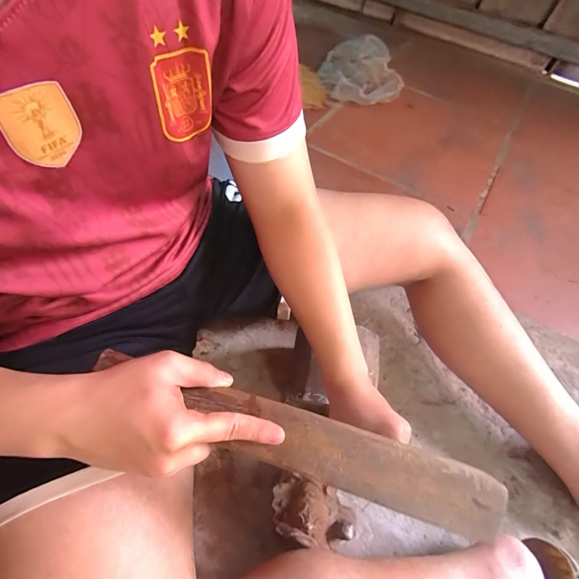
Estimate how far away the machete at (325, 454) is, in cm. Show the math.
Opposite edges: (181, 390), (506, 513)
True size ≈ 28.3 cm
Apparent size = sqrt((506 - 181)^2 + (513 - 390)^2) = 347 px
Focal length ≈ 330 px
Distance = focal length * true size / apparent size = 330 * 28.3 / 347 = 26.9 cm
